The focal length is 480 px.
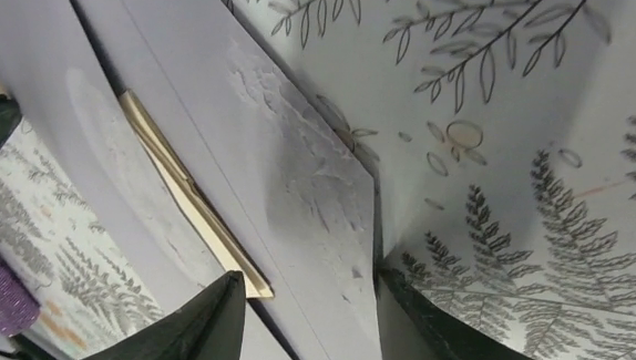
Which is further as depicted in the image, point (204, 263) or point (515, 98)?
point (204, 263)

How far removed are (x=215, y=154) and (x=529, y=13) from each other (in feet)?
0.34

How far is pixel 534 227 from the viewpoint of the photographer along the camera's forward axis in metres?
0.11

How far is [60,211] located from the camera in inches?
10.34

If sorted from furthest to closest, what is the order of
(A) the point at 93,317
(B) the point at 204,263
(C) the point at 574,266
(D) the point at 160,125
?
(A) the point at 93,317 > (B) the point at 204,263 > (D) the point at 160,125 > (C) the point at 574,266

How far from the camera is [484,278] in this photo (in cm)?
12.8

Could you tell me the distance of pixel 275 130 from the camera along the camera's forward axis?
0.457 ft

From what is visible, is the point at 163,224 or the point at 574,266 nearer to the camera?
the point at 574,266

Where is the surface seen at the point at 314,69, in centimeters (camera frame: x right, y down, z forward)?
(-0.1, -2.7, 12.2)

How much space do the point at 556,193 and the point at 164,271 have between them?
7.24 inches

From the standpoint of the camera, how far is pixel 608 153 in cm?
9.5

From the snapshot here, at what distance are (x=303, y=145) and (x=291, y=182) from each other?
0.050ft

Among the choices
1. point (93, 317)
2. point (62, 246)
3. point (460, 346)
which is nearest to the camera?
point (460, 346)

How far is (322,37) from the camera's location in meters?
0.12

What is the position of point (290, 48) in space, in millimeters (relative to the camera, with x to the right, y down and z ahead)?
(-7, -32, 122)

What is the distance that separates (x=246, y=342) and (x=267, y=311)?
1.47 inches

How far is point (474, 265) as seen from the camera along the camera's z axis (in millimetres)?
127

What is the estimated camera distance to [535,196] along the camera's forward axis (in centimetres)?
10.8

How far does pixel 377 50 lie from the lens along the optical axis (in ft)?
0.36

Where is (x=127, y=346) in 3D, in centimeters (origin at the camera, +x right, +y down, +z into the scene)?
(-3.5, 3.0, 8.4)

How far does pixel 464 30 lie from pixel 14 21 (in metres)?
0.17

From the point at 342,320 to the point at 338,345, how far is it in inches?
0.65

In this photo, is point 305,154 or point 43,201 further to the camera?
point 43,201
